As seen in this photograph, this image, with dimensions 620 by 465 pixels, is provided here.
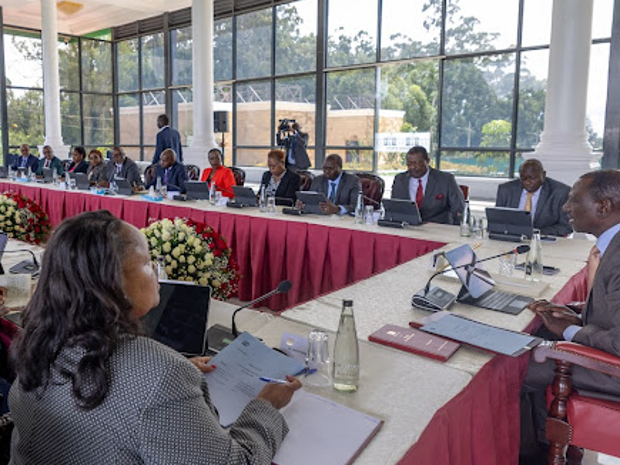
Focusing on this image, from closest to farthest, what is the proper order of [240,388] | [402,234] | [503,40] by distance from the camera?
[240,388] < [402,234] < [503,40]

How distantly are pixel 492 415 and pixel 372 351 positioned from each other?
1.22ft

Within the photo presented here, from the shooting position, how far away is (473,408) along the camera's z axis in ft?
4.88

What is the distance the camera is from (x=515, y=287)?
8.27ft

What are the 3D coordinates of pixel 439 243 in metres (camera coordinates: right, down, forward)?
(0.82, 0.07, 3.60)

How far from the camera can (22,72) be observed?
40.8 feet

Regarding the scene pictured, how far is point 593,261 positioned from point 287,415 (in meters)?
1.67

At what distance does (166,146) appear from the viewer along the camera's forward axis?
804cm

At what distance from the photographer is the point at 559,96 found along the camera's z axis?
19.9 ft

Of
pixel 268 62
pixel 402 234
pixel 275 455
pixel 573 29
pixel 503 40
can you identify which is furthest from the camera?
pixel 268 62

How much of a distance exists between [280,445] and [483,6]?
837 cm

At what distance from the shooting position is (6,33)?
12.9 metres

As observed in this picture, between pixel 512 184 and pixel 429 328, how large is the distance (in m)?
3.08

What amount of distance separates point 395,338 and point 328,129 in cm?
853

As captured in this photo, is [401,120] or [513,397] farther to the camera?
[401,120]

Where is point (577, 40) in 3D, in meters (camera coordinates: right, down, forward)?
(2.72, -1.98, 5.86)

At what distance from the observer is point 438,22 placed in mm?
8564

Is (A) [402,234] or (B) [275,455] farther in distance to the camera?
(A) [402,234]

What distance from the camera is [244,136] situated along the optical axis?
11227 mm

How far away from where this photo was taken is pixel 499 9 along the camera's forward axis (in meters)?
8.02

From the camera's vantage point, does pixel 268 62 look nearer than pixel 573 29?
No

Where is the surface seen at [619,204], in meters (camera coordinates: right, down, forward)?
(1.07, -0.10, 2.02)

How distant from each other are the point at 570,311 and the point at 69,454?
1.84 meters
